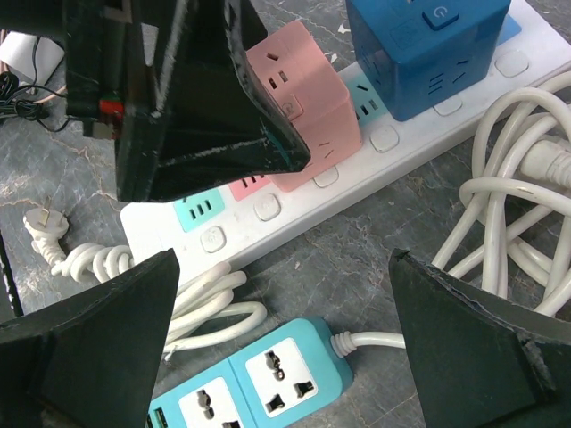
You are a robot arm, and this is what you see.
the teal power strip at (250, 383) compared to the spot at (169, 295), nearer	spot at (169, 295)
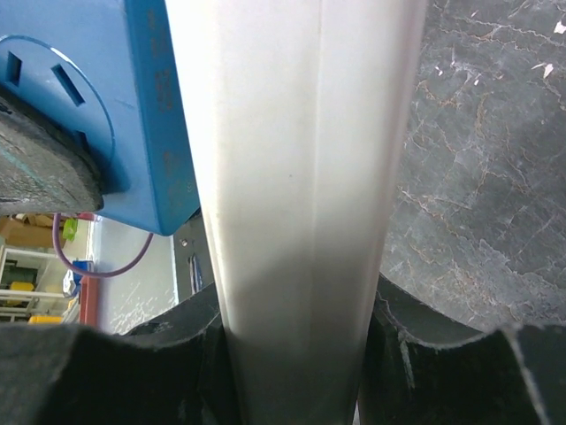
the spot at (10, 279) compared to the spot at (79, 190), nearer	spot at (79, 190)
